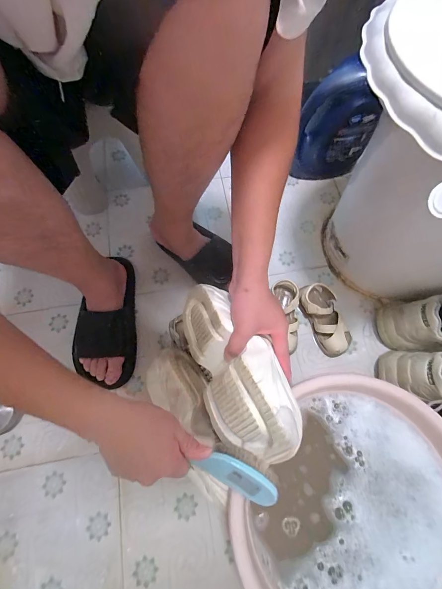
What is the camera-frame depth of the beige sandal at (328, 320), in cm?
59.2
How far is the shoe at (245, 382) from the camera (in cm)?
42.5
